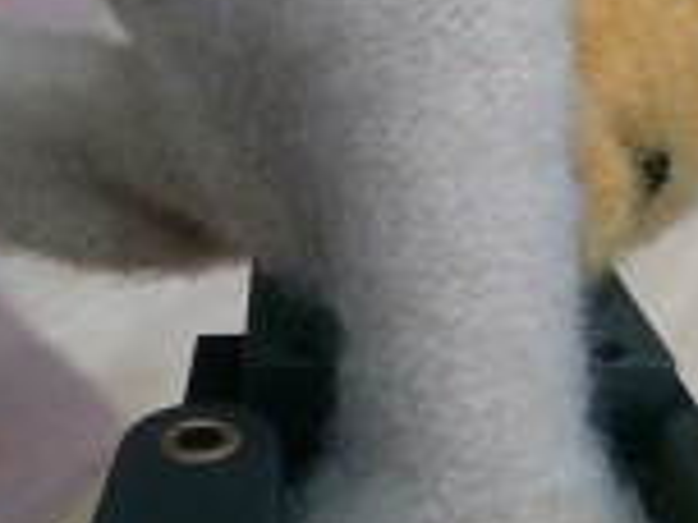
Depth reading at the toy at 420,66?
[A] 108 millimeters
[B] 39 millimeters
[C] 55 millimeters
[D] 77 millimeters
Answer:
D
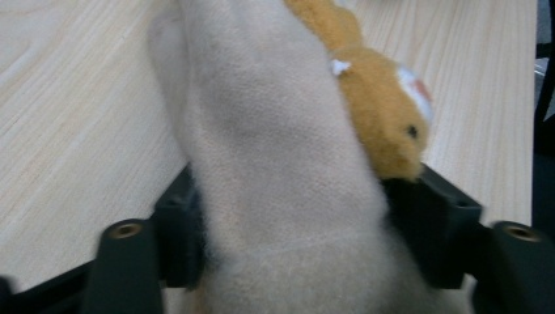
Depth reading at the spot at 274,278?
[A] 71 millimeters
[B] 41 millimeters
Answer:
A
